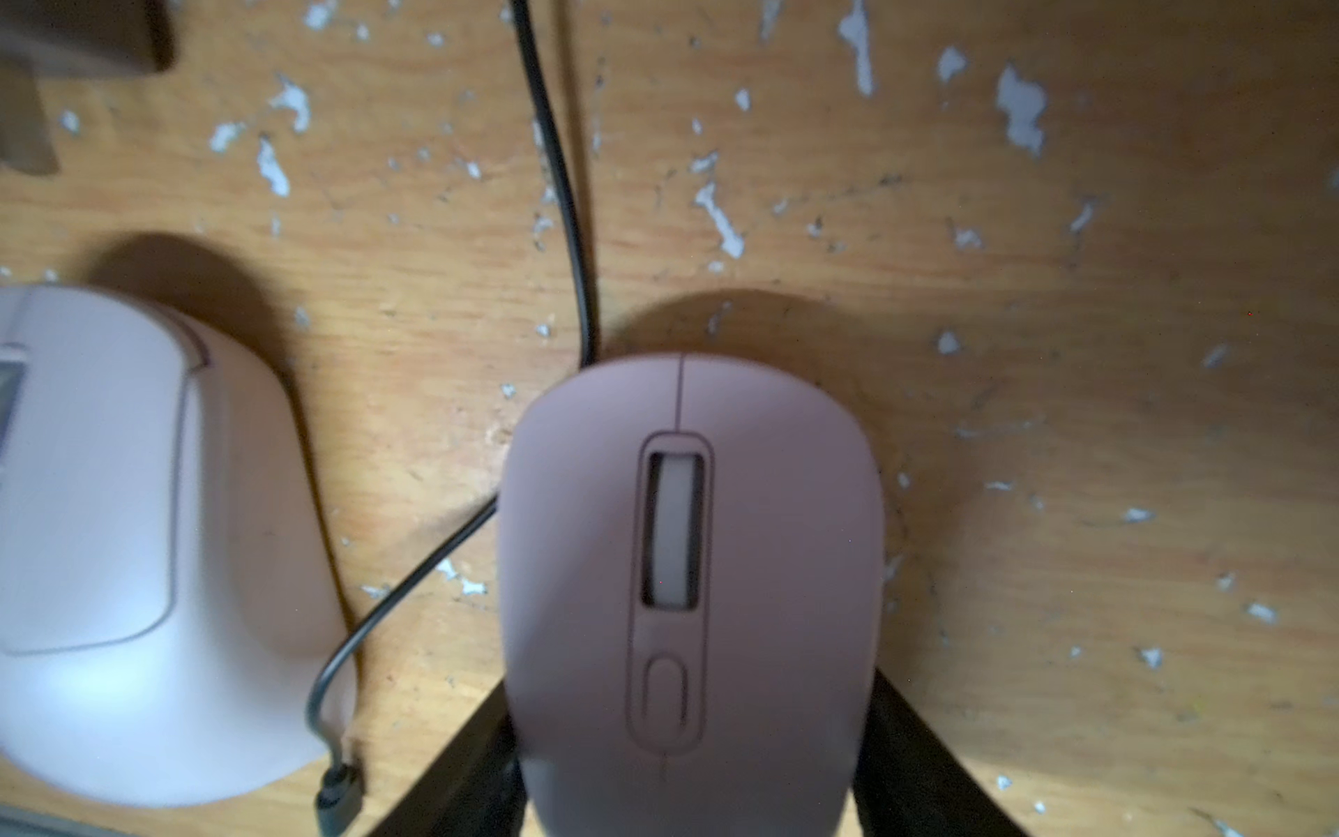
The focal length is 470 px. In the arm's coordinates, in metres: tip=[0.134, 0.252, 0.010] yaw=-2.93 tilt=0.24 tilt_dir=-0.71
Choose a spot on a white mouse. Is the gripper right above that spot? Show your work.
White mouse: pixel (144, 542)
Going straight down, the gripper lands at: (705, 662)
Error right in the image ≈ -0.087 m
Error up in the image ≈ 0.036 m
Image right, in the arm's axes = (cos(yaw), sin(yaw)) = (cos(-2.93), sin(-2.93)) = (-0.978, -0.210)
Image up, in the arm's axes = (-sin(yaw), cos(yaw)) = (0.210, -0.978)
Move = error right * image right + error up * image up = -0.087 * (-0.978, -0.210) + 0.036 * (0.210, -0.978) = (0.093, -0.017) m
Target = tip + move = (0.134, 0.252) + (0.093, -0.017) = (0.227, 0.235) m
Length of the move = sqrt(0.093^2 + (-0.017)^2) = 0.095 m
Lined up (within 0.02 m)? 0.095 >= 0.02, so no
